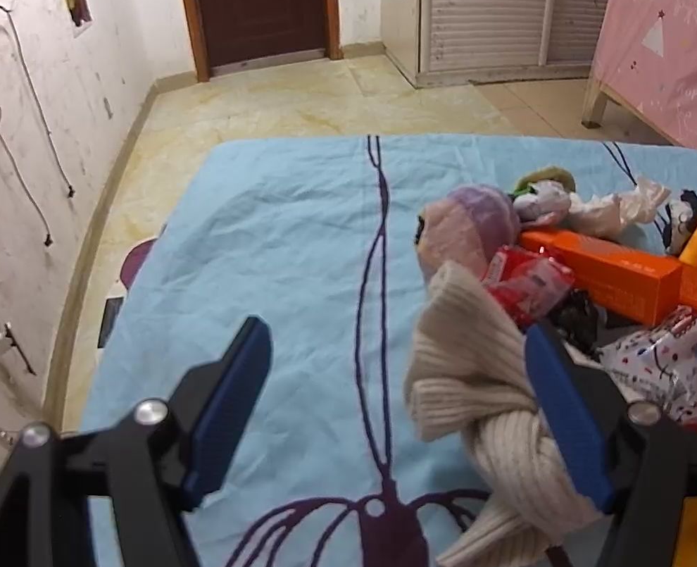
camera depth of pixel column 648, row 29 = 117.1 centimeters
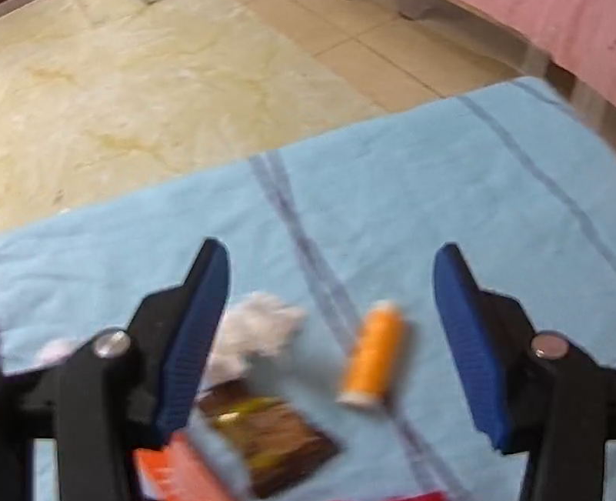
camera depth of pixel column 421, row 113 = 33.1 centimeters
